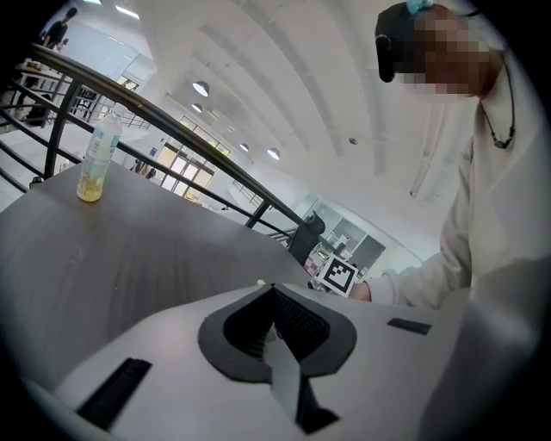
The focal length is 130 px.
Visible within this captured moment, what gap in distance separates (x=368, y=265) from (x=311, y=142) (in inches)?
195.98

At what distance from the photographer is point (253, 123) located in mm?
5242

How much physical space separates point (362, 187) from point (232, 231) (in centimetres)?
408.6

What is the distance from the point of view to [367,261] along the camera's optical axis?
12.711ft

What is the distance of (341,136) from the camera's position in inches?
125.17

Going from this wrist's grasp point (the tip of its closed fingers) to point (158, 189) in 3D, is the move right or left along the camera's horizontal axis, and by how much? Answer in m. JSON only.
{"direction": "left", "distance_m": 0.464}

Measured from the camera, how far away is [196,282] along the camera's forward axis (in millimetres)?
242

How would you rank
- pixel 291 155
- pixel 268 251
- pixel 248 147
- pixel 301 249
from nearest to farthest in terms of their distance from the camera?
1. pixel 268 251
2. pixel 301 249
3. pixel 291 155
4. pixel 248 147

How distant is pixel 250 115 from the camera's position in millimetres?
4790

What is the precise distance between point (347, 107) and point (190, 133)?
11.253 feet

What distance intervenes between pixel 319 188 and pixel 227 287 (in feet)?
14.766

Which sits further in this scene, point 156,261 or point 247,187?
point 247,187

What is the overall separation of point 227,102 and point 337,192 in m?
5.897

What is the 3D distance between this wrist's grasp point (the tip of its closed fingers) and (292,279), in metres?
0.551

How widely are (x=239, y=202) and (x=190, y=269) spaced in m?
6.651

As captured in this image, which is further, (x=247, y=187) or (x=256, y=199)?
(x=256, y=199)

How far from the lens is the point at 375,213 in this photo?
9.521 ft

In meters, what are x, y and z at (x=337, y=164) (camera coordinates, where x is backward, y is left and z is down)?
(-4.127, -2.297, -1.870)

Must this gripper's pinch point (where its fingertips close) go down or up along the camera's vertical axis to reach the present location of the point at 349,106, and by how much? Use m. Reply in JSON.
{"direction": "up", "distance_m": 2.551}

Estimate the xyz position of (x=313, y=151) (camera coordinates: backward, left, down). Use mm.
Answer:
(-4807, -1693, -2713)

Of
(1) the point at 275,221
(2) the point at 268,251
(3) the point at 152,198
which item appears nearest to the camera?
(3) the point at 152,198

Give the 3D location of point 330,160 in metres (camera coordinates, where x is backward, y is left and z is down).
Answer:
(-4.343, -2.147, -2.116)

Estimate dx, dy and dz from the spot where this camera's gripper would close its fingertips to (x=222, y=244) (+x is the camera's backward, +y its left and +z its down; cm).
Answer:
(-35.0, 19.4, 4.6)

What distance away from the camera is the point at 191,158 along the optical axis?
589.9 centimetres

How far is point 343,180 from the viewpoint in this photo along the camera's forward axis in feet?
12.522

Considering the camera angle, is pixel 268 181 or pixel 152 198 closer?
pixel 152 198

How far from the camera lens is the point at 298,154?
5432 millimetres
